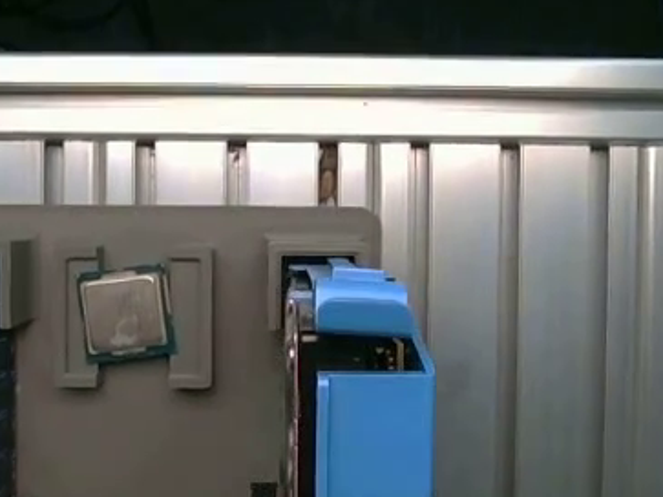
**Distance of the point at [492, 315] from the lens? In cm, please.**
Maybe 32.3 cm.

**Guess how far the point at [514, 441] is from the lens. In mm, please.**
Its depth is about 325 mm.

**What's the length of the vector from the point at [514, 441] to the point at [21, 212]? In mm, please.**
The distance is about 237 mm.

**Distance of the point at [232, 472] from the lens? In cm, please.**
31.0 cm from the camera.

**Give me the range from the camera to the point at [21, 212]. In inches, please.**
I'd estimate 11.9 in.

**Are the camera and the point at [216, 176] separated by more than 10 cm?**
Yes

